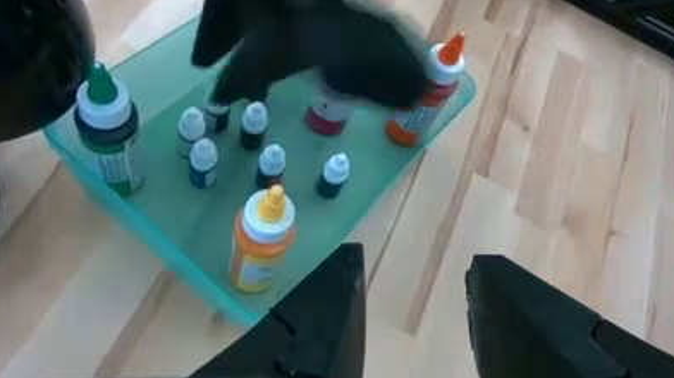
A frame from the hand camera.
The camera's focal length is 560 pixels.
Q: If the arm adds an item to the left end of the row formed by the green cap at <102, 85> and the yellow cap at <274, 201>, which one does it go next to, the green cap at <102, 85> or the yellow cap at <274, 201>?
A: the green cap
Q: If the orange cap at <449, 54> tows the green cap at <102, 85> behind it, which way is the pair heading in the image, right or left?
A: right
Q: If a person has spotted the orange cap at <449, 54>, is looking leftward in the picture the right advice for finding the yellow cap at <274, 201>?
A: yes
